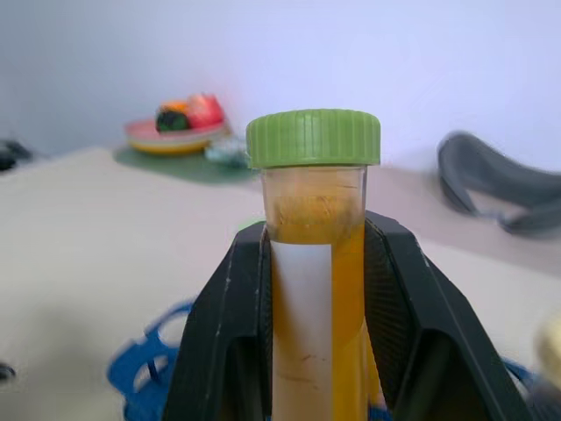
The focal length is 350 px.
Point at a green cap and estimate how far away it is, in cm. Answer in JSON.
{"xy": [304, 136], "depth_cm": 7.2}
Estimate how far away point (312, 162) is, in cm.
7.2
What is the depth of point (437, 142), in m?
0.521
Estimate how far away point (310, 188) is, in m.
0.075
